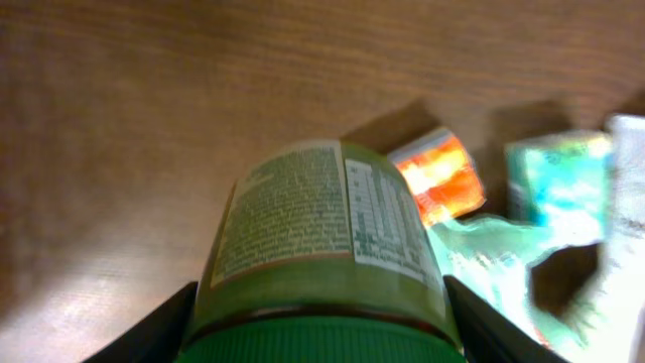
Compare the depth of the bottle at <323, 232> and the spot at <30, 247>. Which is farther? spot at <30, 247>
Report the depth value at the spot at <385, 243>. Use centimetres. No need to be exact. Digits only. 7
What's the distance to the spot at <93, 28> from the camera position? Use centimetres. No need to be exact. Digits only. 19
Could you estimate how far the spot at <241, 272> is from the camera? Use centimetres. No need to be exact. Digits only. 7
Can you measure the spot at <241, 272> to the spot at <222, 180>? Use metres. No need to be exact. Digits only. 0.17
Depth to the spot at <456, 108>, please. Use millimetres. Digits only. 218
